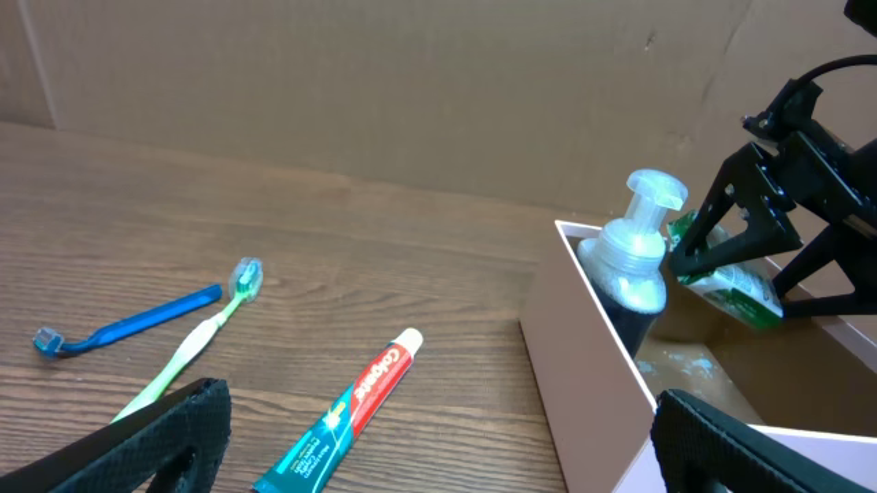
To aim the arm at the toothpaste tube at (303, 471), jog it 7.3 centimeters left and 14.0 centimeters down.
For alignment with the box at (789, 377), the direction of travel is right.
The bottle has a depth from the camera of 27.8 centimeters.
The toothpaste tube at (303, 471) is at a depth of 23.7 centimeters.
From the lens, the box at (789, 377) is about 32.0 centimeters away.
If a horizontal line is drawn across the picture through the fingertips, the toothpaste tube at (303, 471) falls below it.
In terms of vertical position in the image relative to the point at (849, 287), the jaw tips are further down.
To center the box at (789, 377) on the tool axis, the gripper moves 25.5 centimeters right and 15.3 centimeters down.
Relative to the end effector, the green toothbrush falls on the left.
